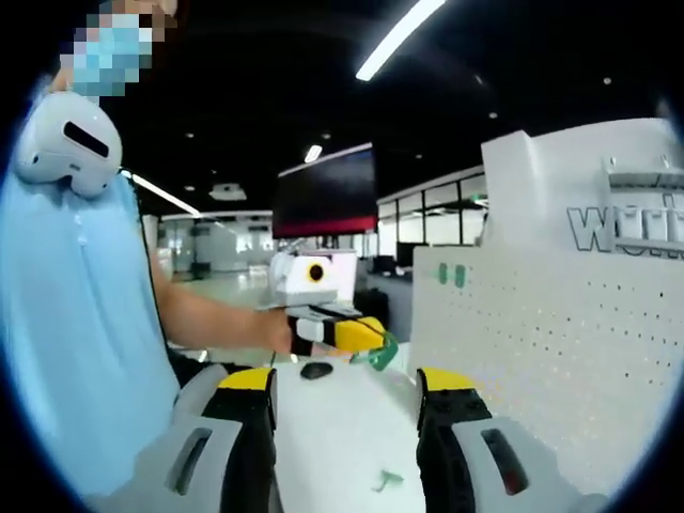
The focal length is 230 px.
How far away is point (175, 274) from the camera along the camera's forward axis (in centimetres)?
480.0

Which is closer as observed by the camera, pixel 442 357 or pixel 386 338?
pixel 386 338

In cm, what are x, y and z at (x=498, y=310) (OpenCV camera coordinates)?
(25.5, 7.7, 31.2)

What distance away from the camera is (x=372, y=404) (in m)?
0.462

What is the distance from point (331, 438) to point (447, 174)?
4402mm

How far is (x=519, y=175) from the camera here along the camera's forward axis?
1.908 meters

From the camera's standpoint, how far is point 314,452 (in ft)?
1.011

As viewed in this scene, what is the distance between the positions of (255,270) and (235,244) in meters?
0.823

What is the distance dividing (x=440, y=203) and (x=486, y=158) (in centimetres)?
181.5

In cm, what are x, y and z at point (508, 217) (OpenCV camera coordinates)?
(193.2, -56.1, 215.6)

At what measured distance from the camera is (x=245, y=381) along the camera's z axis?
8.7 centimetres

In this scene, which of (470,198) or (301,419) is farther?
(470,198)

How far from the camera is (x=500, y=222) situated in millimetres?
2264

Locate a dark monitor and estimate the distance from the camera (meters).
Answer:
(326, 192), 0.889 meters

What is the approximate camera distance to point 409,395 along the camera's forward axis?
484 mm

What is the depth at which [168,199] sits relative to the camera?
4092 millimetres

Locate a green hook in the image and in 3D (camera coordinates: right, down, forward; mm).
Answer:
(383, 353), at (33, 79, 189)

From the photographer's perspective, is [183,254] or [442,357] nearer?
[442,357]

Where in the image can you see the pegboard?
(557, 353)

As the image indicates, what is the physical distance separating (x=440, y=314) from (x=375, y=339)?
1.065ft

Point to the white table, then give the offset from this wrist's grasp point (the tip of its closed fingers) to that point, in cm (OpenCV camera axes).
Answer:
[342, 438], offset (-1.8, 28.8, 22.2)
